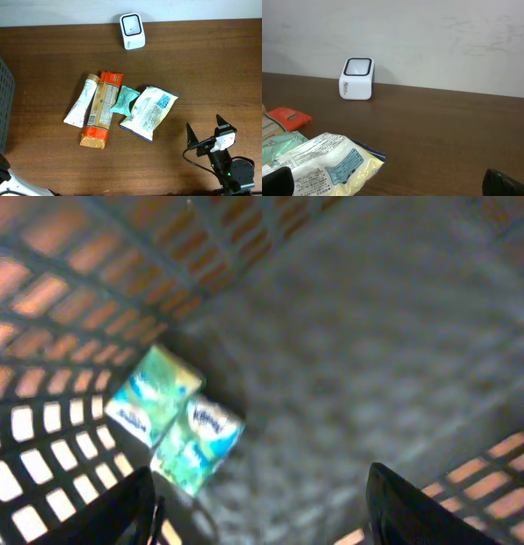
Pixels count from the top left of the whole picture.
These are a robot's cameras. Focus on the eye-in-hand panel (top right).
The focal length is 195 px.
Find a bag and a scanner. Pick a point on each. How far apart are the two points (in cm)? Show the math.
Bag: pixel (317, 170), depth ≈ 26.9 cm
Scanner: pixel (357, 77), depth ≈ 53.0 cm
Difference across the image ≈ 16.8 cm
Depth difference = 53.0 - 26.9 = 26.1 cm
Straight-line distance = sqrt(difference across the image^2 + depth difference^2) = sqrt(16.8^2 + 26.1^2) = 31.0 cm
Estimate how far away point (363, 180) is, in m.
0.267
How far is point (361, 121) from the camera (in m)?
0.455
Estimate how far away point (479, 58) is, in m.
0.548
